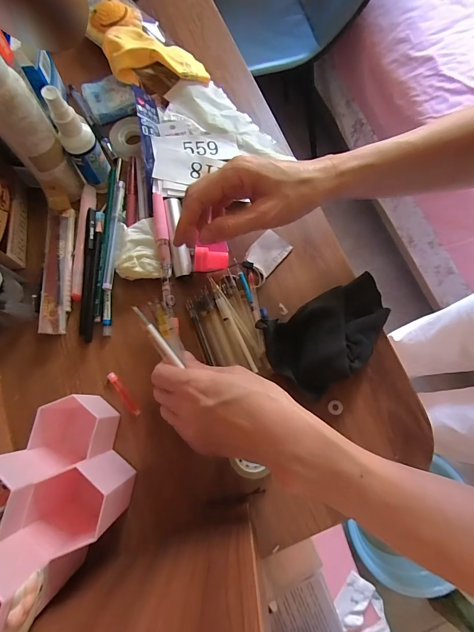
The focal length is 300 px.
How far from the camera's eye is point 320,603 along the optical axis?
0.554 meters

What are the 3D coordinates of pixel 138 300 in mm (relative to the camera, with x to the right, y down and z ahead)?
(-110, -18, 338)

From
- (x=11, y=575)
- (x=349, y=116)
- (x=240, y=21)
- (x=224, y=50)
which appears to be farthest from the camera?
(x=349, y=116)

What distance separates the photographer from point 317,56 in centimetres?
100.6

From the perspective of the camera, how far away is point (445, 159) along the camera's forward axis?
285 mm

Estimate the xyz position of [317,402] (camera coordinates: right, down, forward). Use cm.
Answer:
(8.1, 8.8, 30.8)

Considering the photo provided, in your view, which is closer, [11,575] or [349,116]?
[11,575]

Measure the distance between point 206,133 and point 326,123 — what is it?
108.7 centimetres

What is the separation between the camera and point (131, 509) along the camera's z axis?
0.282 m

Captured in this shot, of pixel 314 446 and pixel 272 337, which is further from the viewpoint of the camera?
pixel 272 337

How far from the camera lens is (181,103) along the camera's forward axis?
40.7 centimetres

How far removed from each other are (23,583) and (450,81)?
1.262 m

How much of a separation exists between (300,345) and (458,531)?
0.173m

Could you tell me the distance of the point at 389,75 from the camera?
2.995ft

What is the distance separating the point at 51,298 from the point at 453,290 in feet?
3.462

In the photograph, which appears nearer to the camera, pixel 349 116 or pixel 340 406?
pixel 340 406

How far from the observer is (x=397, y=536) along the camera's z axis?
8.09 inches

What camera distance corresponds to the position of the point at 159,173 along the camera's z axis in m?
0.349

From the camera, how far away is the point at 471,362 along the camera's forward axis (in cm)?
59.4

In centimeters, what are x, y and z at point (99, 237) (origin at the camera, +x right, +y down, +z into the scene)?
(-15.6, -8.9, 34.5)

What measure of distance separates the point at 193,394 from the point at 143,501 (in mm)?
139

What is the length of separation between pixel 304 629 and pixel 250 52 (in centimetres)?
141.3

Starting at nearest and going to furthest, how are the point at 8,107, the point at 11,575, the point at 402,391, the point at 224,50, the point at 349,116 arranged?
the point at 11,575 → the point at 8,107 → the point at 402,391 → the point at 224,50 → the point at 349,116
